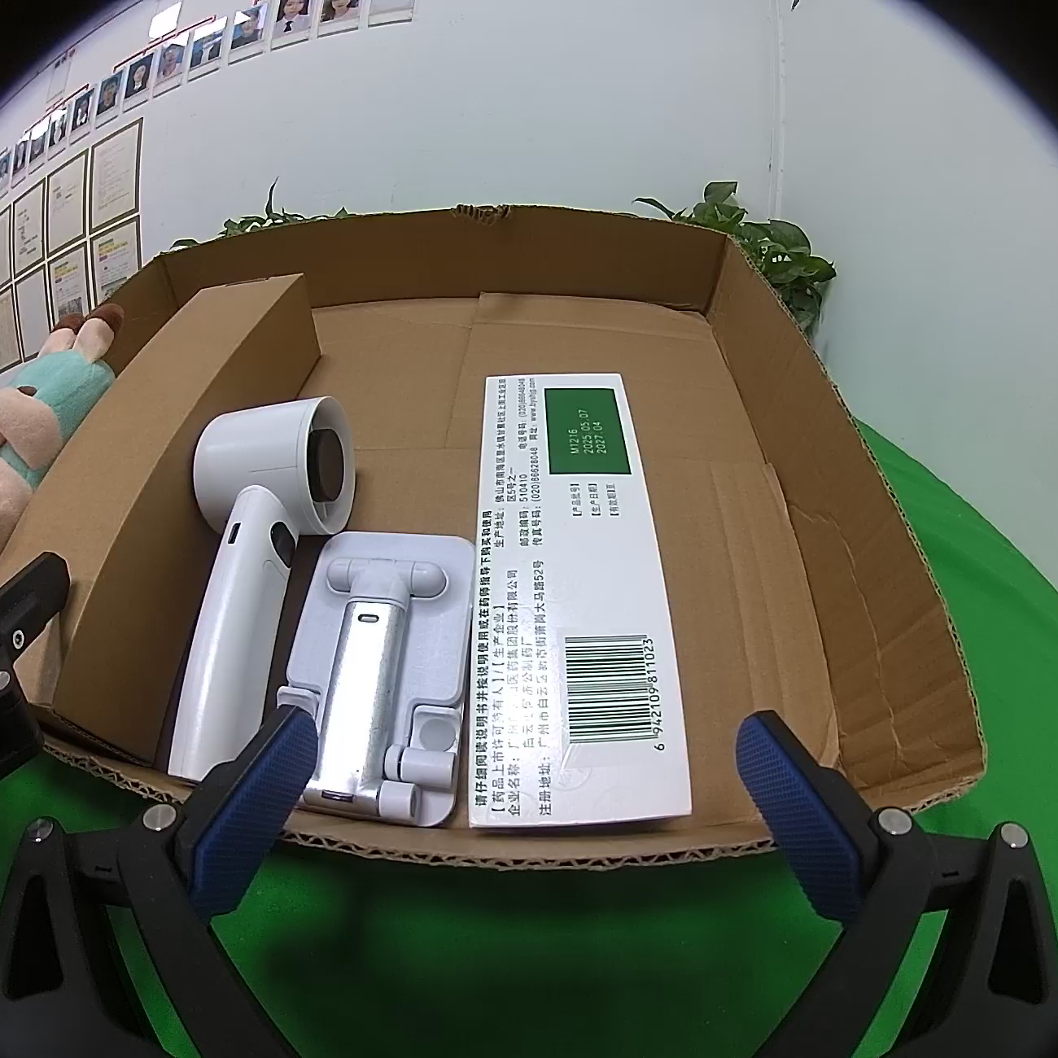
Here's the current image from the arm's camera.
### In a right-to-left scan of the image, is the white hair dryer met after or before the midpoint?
after

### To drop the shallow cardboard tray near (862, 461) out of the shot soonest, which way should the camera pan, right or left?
left

